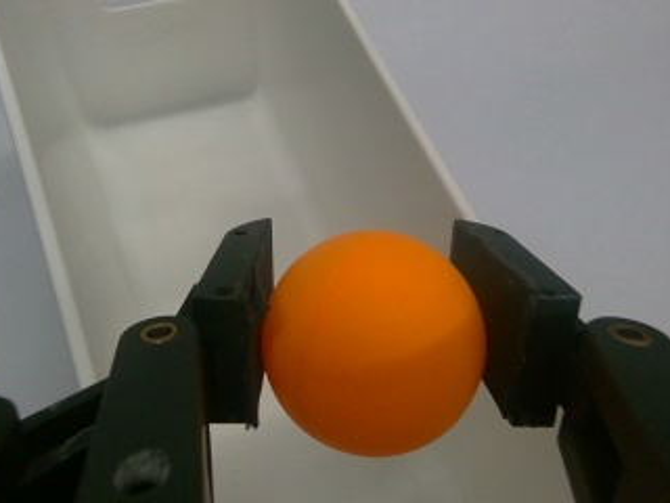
The camera is separated from the orange ball near 373,342 by 0.080 m.
Looking through the camera, the spot at 264,470 is about 0.175 m away.
The distance from the camera to the spot at 547,80 is 0.280 m.
Ranking the spot at 476,263 and the spot at 306,38 by depth, the farther comes out as the spot at 306,38.
In camera coordinates, the spot at 38,332 has a depth of 0.182 m.
As far as I can tell, the spot at 365,483 is 0.180 m from the camera.
The distance from the spot at 365,483 to the orange ball near 373,342 is 0.126 m.
